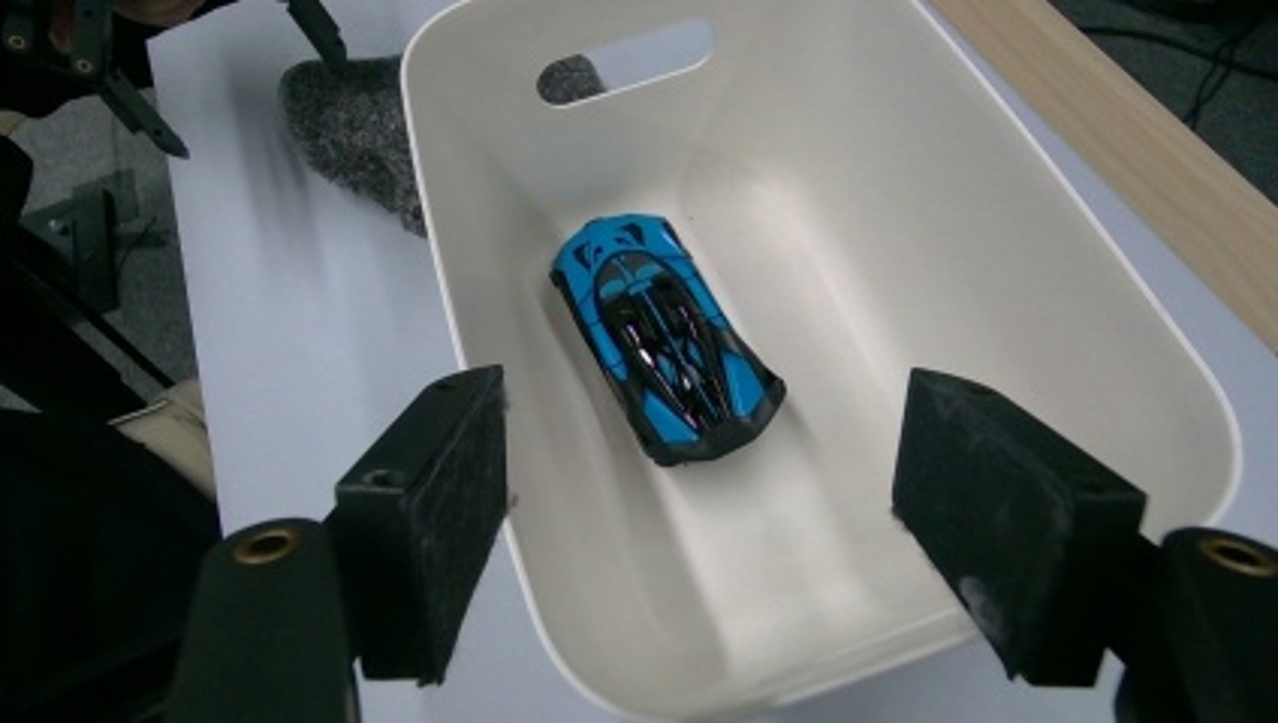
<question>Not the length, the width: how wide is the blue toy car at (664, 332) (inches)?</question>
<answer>I'd estimate 2.5 in.</answer>
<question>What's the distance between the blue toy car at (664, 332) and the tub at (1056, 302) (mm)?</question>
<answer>The distance is about 154 mm.</answer>
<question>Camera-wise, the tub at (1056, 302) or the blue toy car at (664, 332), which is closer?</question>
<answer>The closer one is the tub.</answer>
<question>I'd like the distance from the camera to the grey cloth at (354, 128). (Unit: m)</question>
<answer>0.351 m.</answer>
